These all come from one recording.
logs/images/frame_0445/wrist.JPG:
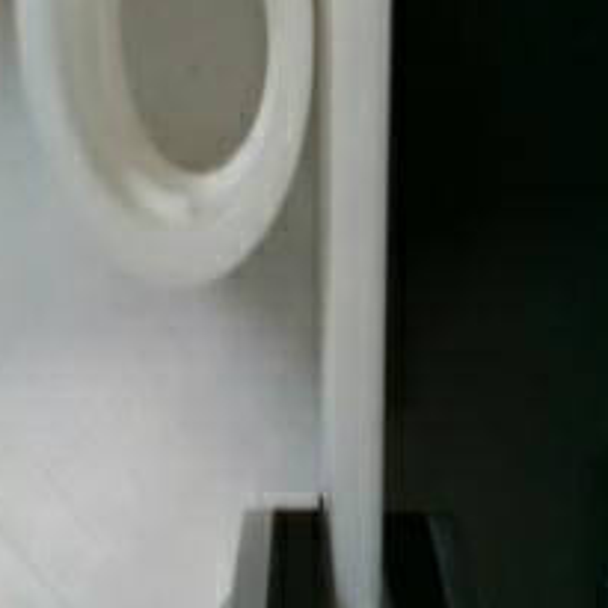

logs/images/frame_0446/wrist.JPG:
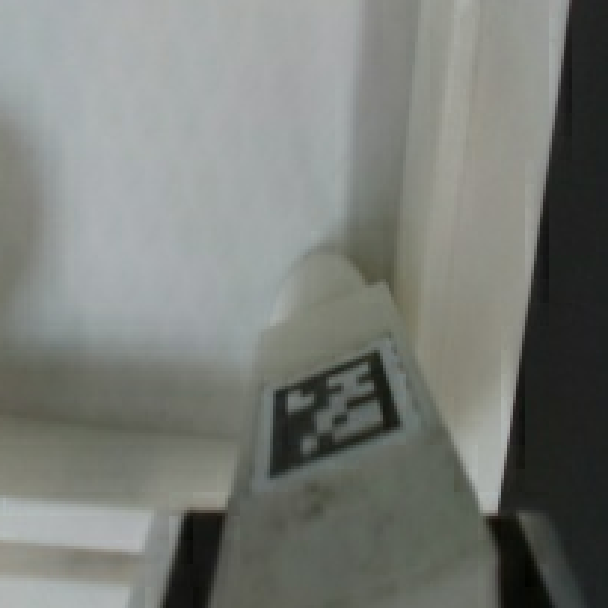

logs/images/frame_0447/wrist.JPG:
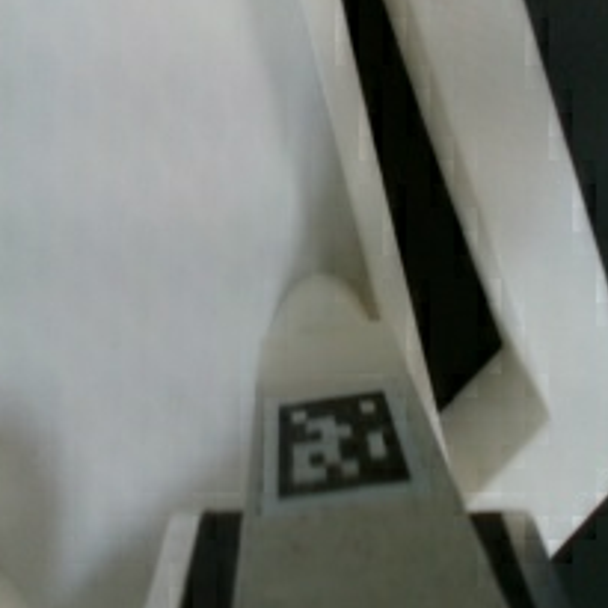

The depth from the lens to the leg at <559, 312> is 110 mm.
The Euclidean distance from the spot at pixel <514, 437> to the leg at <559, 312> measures 20 mm.
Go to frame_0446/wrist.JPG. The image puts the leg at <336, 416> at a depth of 75 mm.
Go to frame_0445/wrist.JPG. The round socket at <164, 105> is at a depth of 95 mm.
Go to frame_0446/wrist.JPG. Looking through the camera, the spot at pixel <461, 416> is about 118 mm away.
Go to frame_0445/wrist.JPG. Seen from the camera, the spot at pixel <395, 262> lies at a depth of 93 mm.
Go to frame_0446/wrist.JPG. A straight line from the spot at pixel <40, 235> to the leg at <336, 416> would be 98 mm long.
